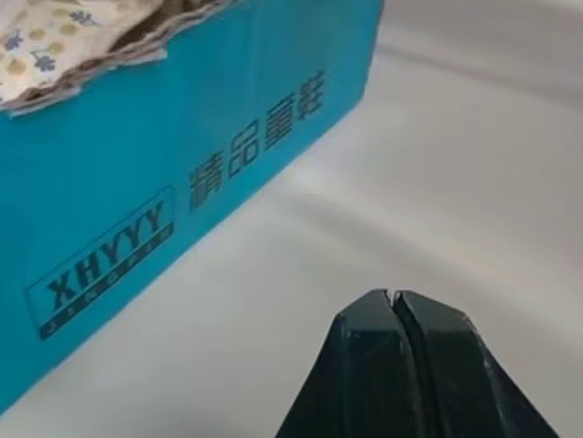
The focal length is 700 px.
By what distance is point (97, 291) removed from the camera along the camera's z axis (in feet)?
0.66

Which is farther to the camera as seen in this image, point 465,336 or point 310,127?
point 310,127

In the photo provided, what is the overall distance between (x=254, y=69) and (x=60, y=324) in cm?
9.4

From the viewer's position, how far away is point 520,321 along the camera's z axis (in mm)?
225

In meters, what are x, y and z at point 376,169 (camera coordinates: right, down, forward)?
(0.033, -0.019, 0.275)

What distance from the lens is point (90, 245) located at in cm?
18.7

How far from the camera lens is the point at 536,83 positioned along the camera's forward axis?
32.8 centimetres

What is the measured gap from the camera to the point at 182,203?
217 mm

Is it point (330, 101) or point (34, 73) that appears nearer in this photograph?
point (34, 73)

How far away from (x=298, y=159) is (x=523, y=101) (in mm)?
115

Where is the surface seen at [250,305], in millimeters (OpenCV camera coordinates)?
(-13, 28, 222)

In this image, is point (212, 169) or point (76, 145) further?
point (212, 169)

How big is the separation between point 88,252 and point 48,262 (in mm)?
14

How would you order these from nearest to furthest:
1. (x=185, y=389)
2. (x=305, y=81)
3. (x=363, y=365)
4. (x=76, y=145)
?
(x=363, y=365) < (x=76, y=145) < (x=185, y=389) < (x=305, y=81)

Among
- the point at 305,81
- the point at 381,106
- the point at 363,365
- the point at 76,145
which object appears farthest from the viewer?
the point at 381,106

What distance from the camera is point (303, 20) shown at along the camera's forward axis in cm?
23.0

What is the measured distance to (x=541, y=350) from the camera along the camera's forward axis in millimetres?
216

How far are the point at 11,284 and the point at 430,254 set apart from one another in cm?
13.8

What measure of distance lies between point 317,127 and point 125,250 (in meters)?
0.10

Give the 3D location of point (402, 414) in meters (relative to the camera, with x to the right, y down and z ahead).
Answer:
(0.011, 0.019, 0.064)

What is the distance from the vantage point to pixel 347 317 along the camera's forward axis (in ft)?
0.26

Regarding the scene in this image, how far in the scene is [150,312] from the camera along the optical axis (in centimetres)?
21.7

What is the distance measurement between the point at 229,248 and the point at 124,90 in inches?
3.24
